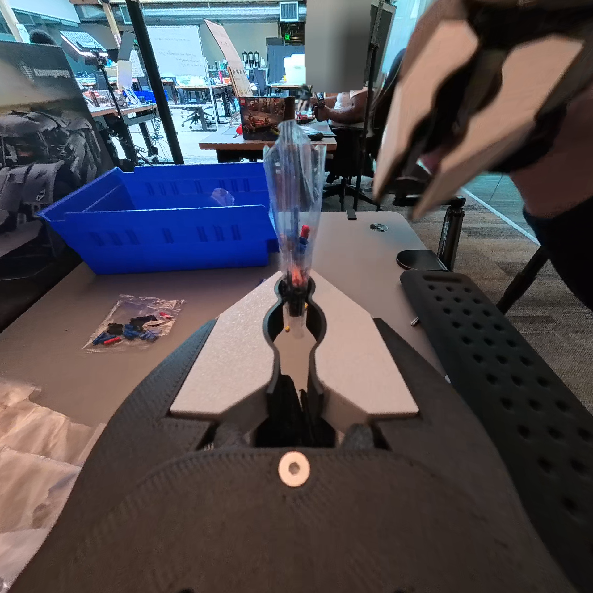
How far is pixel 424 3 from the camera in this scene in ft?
11.209

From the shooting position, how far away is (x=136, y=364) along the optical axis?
261 mm

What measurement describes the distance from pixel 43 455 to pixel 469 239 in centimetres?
233.4

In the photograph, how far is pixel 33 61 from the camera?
33.2 cm

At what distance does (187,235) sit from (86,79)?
126.69 inches

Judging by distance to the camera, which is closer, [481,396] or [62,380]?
[481,396]

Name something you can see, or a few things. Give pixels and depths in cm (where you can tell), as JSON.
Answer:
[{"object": "clear plastic bag", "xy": [293, 199]}, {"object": "blue bin", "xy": [160, 224], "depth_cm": 32.6}]

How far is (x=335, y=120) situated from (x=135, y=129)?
10.840 ft

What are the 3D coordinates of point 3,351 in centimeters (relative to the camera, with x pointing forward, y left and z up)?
(27.6, 32.5, -6.1)

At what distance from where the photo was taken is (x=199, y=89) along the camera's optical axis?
4.457m

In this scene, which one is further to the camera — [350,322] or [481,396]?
[481,396]

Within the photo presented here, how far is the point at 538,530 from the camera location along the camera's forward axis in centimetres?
15.4

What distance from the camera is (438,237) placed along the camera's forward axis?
74.74 inches

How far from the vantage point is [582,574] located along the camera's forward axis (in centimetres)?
13.8

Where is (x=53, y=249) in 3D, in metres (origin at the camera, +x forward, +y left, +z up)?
(0.363, 0.354, 0.069)

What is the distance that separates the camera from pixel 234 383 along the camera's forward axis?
2.77 inches

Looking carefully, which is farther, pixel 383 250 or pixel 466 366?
pixel 383 250

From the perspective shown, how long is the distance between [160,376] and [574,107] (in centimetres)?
27.0
